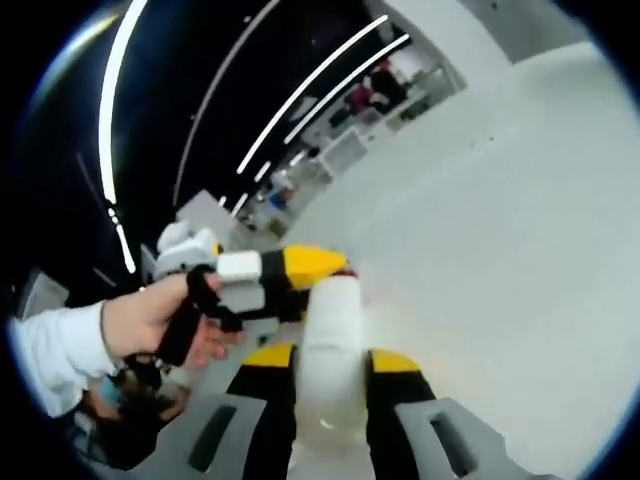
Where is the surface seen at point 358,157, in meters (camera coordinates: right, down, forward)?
(0.223, -0.782, 1.674)

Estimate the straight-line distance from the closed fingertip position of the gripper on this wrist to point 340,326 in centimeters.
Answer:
1.9

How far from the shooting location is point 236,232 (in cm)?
367.2

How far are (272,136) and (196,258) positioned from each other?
4.482 meters

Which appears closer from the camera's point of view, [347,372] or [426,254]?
[347,372]

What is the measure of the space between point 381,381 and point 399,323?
70 mm

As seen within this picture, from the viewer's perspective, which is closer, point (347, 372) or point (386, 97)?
point (347, 372)

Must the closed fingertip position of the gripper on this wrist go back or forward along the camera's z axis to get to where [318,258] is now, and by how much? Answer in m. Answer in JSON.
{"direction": "forward", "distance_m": 0.031}

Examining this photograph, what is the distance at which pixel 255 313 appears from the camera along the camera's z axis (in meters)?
0.190

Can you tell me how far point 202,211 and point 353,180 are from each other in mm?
3969

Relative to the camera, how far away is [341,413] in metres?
0.080

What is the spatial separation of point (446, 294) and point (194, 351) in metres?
0.214

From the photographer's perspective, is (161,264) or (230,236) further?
(230,236)

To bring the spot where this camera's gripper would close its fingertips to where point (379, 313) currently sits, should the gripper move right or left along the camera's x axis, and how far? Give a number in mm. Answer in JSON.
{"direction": "right", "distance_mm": 26}

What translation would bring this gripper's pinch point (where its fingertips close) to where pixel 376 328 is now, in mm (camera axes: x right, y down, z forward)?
(22, 4, 23)

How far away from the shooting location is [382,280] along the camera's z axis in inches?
7.39

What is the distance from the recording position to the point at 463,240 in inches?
5.58

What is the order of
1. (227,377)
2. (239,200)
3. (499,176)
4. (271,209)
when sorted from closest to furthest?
1. (499,176)
2. (227,377)
3. (271,209)
4. (239,200)

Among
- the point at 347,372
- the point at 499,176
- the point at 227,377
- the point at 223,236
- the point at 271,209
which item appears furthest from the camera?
the point at 223,236

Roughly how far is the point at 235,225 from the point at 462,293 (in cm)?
425.4

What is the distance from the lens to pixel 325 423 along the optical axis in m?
0.079

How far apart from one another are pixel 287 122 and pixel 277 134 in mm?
329

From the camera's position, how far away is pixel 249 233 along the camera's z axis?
3.670 meters

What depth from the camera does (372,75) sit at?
2.985 m

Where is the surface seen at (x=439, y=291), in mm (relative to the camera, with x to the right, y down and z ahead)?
(73, 29, 130)

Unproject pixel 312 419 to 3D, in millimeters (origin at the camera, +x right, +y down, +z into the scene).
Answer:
(-10, 84, 80)

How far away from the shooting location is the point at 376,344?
13.9cm
